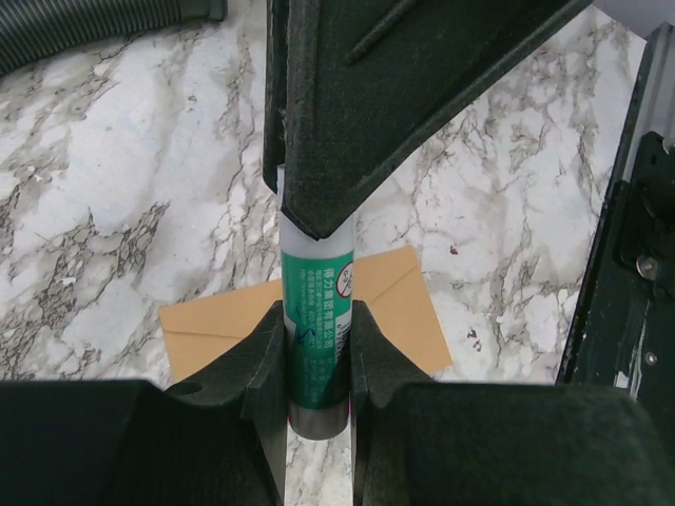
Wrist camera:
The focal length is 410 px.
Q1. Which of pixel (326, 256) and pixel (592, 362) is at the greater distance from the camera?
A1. pixel (592, 362)

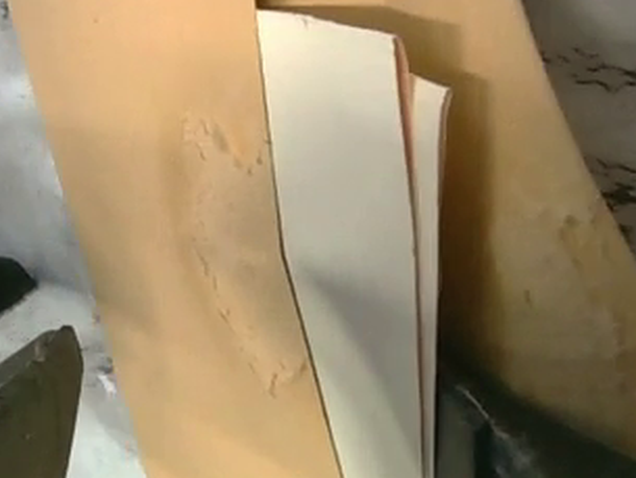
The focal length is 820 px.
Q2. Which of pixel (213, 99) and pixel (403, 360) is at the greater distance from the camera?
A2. pixel (213, 99)

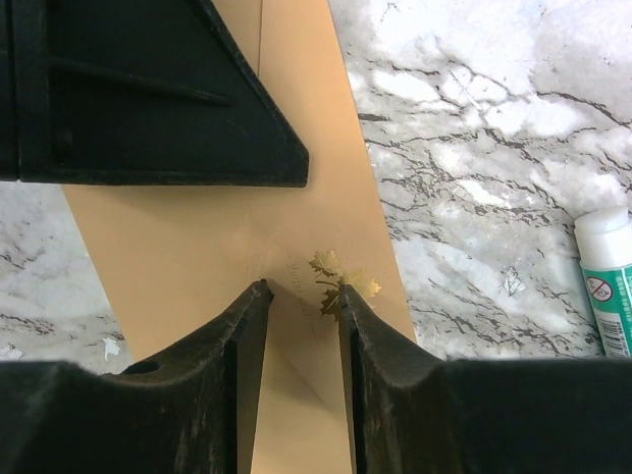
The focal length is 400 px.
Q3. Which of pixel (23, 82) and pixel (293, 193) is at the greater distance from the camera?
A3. pixel (293, 193)

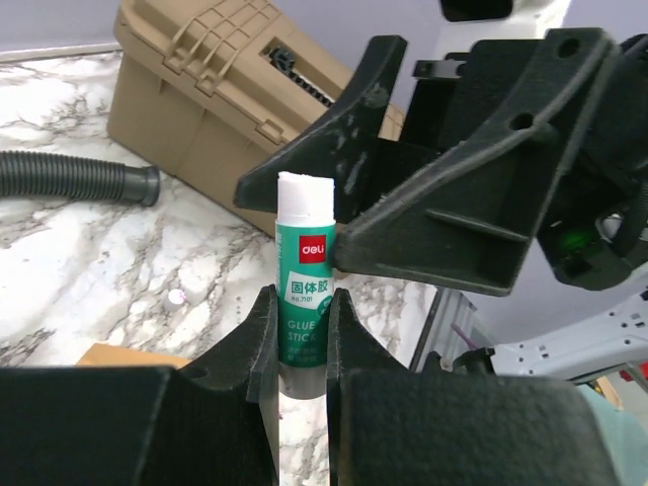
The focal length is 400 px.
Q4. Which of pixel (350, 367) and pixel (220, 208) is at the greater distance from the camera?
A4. pixel (220, 208)

